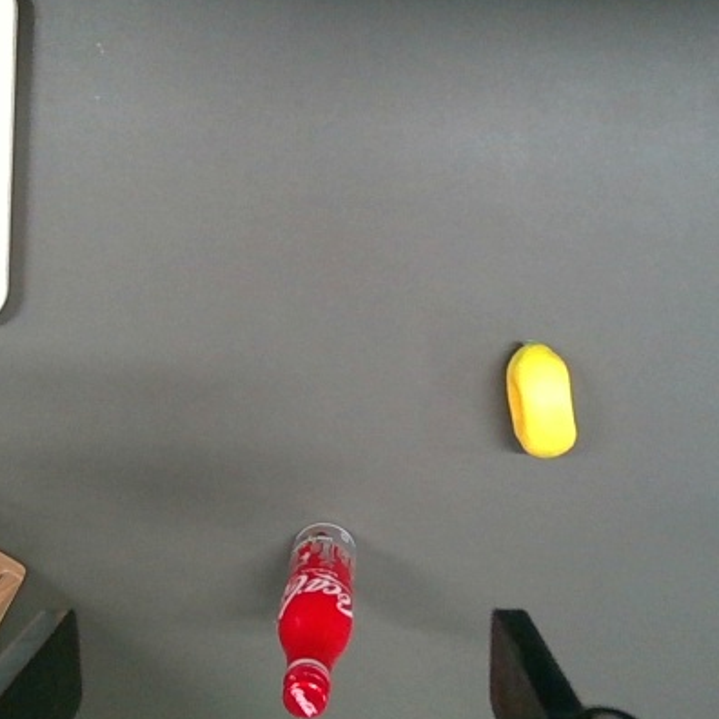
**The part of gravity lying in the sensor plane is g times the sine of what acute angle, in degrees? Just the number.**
13

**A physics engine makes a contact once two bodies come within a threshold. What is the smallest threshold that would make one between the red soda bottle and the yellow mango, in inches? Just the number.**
6.2

